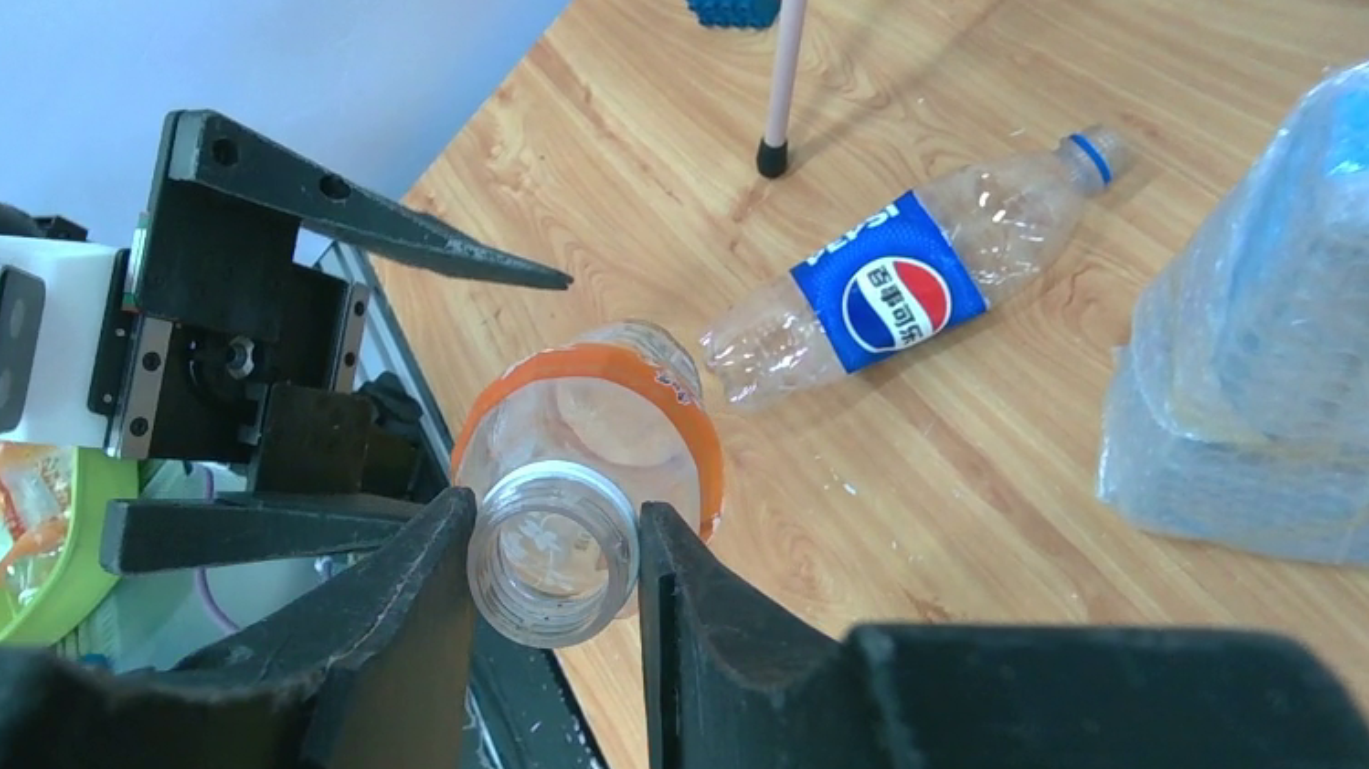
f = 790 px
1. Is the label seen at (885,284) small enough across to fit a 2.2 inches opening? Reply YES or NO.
NO
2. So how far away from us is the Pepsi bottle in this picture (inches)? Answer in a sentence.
It's roughly 15.6 inches from the lens.
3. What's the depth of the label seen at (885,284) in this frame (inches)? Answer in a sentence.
I'd say 16.1 inches.
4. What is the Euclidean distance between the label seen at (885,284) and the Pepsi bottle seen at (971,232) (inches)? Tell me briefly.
roughly 1.9 inches
